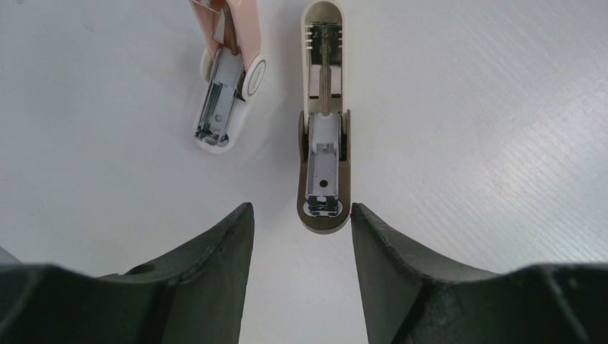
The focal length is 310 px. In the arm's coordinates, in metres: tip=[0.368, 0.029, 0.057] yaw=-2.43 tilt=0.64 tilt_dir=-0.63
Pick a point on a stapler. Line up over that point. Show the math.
Stapler: at (233, 62)
Spot straight below the gripper: (303, 207)
Gap right in the picture ≈ -0.039 m
Gap up in the picture ≈ 0.071 m
Picture right, in the arm's axes = (cos(yaw), sin(yaw)) = (cos(-2.43), sin(-2.43)) = (-0.757, -0.653)
Picture up, in the arm's axes = (-sin(yaw), cos(yaw)) = (0.653, -0.757)
Move = gap right × picture right + gap up × picture up = -0.039 × (-0.757, -0.653) + 0.071 × (0.653, -0.757) = (0.076, -0.028) m
Target = tip + move = (0.368, 0.029) + (0.076, -0.028) = (0.444, 0.001) m
Length of the move = √(0.076² + (-0.028)²) = 0.081 m
Lined up to begin with (within 0.02 m)? 0.081 ≥ 0.02, so no
